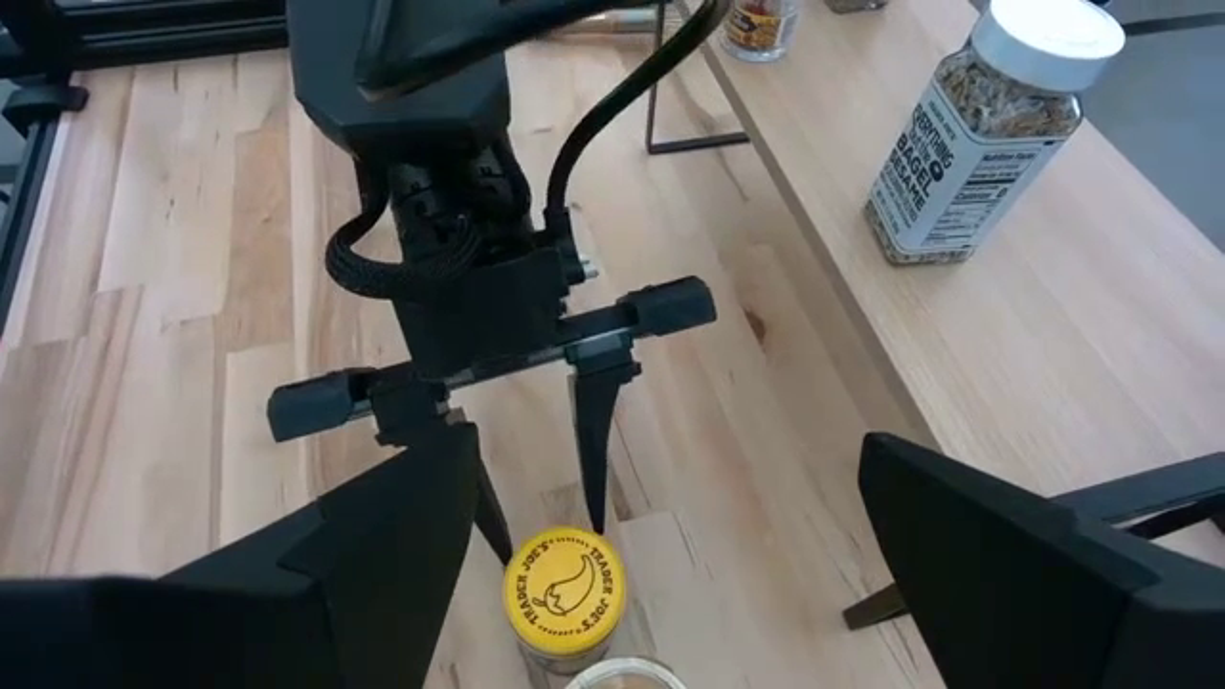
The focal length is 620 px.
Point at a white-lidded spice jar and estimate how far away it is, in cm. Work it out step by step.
Location: (998, 115)
Opposite edges: (932, 81), (1038, 169)
Size in the image = sqrt((1038 - 932)^2 + (169 - 81)^2) = 138 px
True size ≈ 5.3 cm
Distance from the camera = focal length * true size / size in the image = 620 * 5.3 / 138 = 23.8 cm
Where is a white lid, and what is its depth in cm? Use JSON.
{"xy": [1047, 41], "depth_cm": 20.2}
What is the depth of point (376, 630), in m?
0.070
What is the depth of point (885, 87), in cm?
36.4
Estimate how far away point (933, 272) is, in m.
0.289
